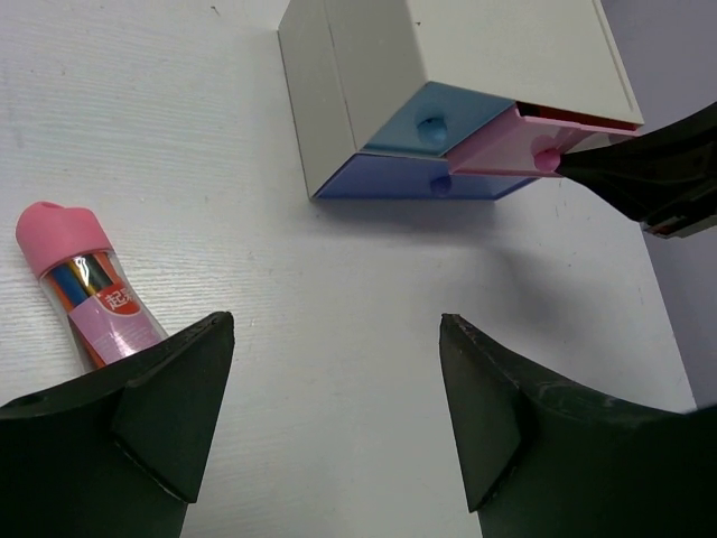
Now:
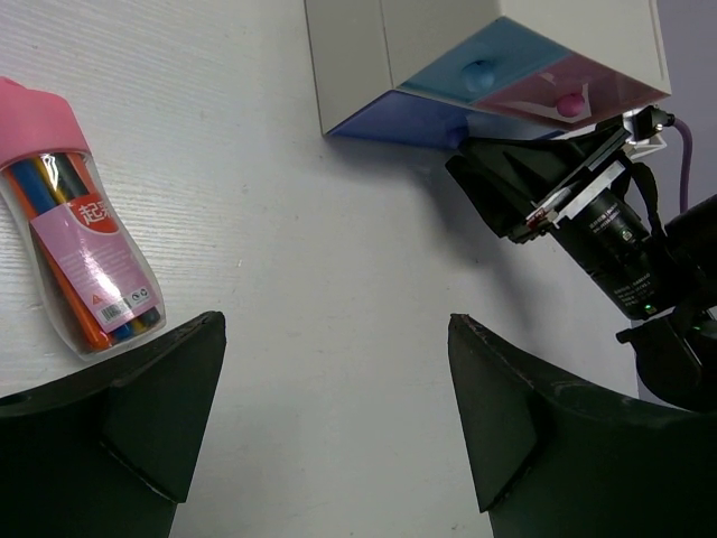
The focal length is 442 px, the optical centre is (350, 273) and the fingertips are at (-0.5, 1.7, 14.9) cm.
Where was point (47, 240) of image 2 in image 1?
[82, 327]
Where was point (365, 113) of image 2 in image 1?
[341, 176]
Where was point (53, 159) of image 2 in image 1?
[83, 260]
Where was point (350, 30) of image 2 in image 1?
[319, 106]
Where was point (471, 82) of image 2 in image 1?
[426, 138]
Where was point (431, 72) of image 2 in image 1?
[387, 134]
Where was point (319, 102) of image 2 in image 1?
[305, 170]
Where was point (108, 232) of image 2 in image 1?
[131, 313]
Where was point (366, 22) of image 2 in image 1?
[330, 98]
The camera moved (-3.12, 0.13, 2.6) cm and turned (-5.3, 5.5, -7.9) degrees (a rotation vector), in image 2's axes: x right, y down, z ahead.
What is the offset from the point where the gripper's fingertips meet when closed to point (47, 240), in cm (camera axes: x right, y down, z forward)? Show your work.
Match in image 1: (82, 327)
Lens distortion: small
Corrected for the turn = (82, 327) rotated by (5.3, -5.5, 7.9) degrees = (19, 246)
Disparity in x = 19 − 47 = -28 px
Pixels from centre = 19 − 350 = -331 px
Depth = (focal length × move right − pixels from centre × move ahead) ÷ disparity = (442 × (-3.12) − (-331) × 2.6) ÷ (-28) = (-1379.04 − (-860.6)) ÷ (-28) = -518.44 ÷ (-28) = 18.5 cm
Right of the camera ≈ -12.9 cm
Down from the camera ≈ -1.4 cm
Offset = (right, down, depth) − fingertips = (-12.9, -1.4, 18.5) − (-0.5, 1.7, 14.9) = (-12.4, -3.1, 3.6) cm
Between the fingers? no
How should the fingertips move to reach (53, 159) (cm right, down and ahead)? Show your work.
Match in image 1: (83, 260)
Lens distortion: small
Corrected for the turn = (83, 260) rotated by (5.3, -5.5, 7.9) degrees = (26, 174)
Disparity in x = 26 − 53 = -27 px
Pixels from centre = 26 − 350 = -324 px
Depth = (focal length × move right − pixels from centre × move ahead) ÷ disparity = (442 × (-3.12) − (-324) × 2.6) ÷ (-27) = (-1379.04 − (-842.4)) ÷ (-27) = -536.64 ÷ (-27) = 19.9 cm
Right of the camera ≈ -13.6 cm
Down from the camera ≈ -5.2 cm
Offset = (right, down, depth) − fingertips = (-13.6, -5.2, 19.9) − (-0.5, 1.7, 14.9) = (-13.1, -6.9, 5.0) cm
Between the fingers? no
